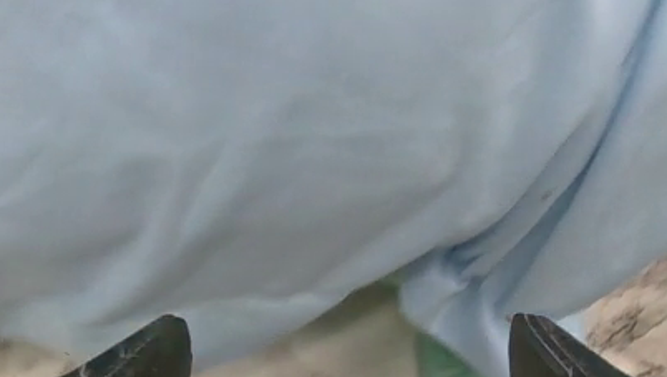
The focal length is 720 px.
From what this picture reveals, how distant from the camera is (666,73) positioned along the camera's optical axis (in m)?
0.158

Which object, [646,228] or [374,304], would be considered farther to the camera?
[374,304]

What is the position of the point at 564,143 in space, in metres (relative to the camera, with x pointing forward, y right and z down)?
(0.159, 0.052, -0.010)

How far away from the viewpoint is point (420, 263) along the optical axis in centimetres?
21.7

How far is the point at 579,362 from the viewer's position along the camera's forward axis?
0.109 metres

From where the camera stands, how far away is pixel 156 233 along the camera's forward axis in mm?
155

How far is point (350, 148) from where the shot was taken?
0.484 feet

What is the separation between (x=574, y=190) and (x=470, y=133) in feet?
0.141

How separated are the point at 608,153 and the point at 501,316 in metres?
0.072

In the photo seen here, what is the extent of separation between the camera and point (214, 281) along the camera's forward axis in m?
0.177

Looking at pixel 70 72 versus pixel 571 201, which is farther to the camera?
pixel 571 201

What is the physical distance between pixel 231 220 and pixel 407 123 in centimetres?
4.3

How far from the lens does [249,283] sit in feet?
0.598

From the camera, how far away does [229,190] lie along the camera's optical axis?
0.491 feet

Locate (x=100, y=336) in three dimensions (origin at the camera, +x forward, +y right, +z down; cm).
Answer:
(18.9, -6.0, 3.9)

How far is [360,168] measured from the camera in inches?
6.02

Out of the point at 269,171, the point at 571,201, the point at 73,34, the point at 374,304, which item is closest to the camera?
the point at 73,34

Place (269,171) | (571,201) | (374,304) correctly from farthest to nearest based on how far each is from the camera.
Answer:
(374,304) → (571,201) → (269,171)

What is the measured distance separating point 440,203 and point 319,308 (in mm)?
53

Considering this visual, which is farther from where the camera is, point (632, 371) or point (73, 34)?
point (632, 371)

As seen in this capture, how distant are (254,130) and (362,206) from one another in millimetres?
35

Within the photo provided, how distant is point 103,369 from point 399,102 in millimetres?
72

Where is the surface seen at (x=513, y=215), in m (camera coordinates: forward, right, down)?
(0.184, 0.047, 0.007)
